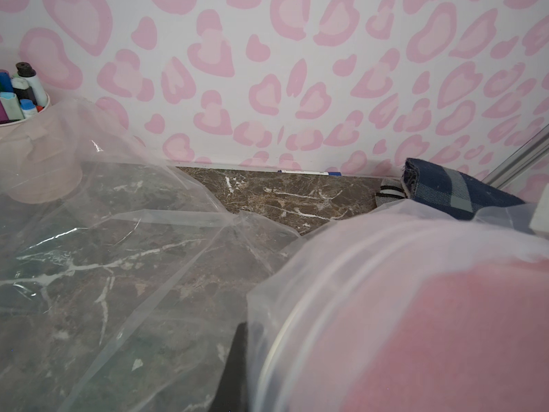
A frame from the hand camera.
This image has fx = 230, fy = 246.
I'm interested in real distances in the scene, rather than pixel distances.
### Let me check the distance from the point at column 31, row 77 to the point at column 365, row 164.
58.3 centimetres.

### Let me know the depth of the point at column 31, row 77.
23.5 centimetres.

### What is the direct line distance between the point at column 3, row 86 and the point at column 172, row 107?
19.8 centimetres.

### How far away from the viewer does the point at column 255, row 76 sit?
36.9 centimetres.

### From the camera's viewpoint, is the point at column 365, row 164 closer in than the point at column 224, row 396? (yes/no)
No.

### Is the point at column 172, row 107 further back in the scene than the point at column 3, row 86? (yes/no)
Yes.

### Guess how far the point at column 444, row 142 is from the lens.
55.4 centimetres.

